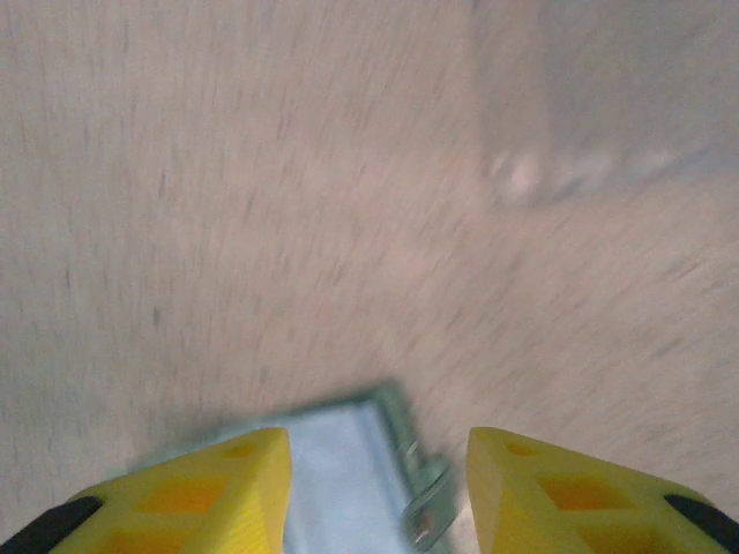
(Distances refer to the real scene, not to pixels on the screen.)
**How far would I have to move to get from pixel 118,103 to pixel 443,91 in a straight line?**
18.0 centimeters.

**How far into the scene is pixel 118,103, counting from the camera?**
24.9 centimeters.

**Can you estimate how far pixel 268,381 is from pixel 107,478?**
12.4 centimeters.

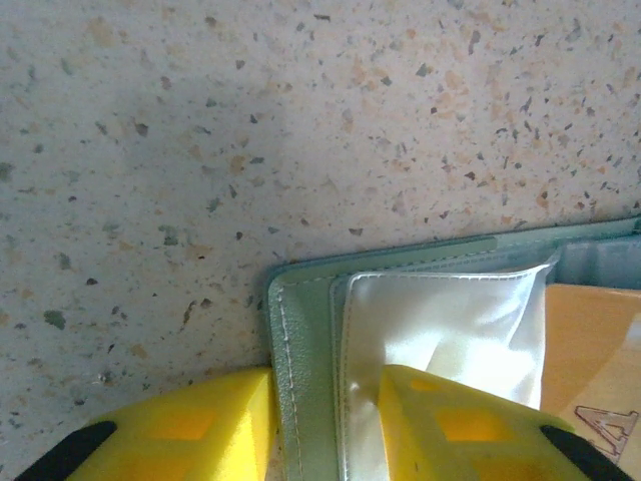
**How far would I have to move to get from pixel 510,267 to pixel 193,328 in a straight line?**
7.9 centimeters.

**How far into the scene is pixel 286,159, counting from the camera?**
8.0 centimeters.

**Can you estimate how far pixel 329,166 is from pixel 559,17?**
6.5 centimeters.

